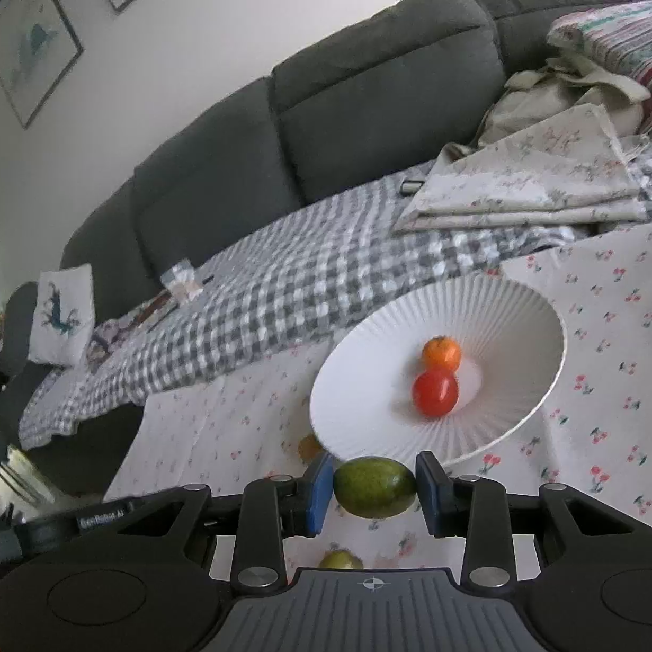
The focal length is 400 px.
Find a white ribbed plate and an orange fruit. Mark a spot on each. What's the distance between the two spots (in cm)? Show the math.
White ribbed plate: at (507, 331), depth ~ 31.7 cm
Orange fruit: at (443, 352), depth ~ 32.5 cm
Difference across the image ~ 5.7 cm
Depth difference = 32.5 - 31.7 = 0.8 cm
Total distance = sqrt(difference across the image**2 + depth difference**2) = sqrt(5.7**2 + 0.8**2) = 5.8 cm
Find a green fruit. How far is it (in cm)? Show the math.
Location: (372, 486)
Edge pixels: (374, 456), (374, 518)
Span in pixels = 518 - 456 = 62 px
Actual span ~ 2.1 cm
Depth = focal length * actual span / span in pixels = 400 * 2.1 / 62 = 13.5 cm
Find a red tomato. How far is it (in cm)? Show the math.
Location: (434, 388)
Edge pixels: (422, 372), (448, 411)
Span in pixels = sqrt((448 - 422)**2 + (411 - 372)**2) = 47 px
Actual span ~ 3.6 cm
Depth = focal length * actual span / span in pixels = 400 * 3.6 / 47 = 30.6 cm
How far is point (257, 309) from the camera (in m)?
0.530
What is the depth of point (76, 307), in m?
1.112
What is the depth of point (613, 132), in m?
0.385
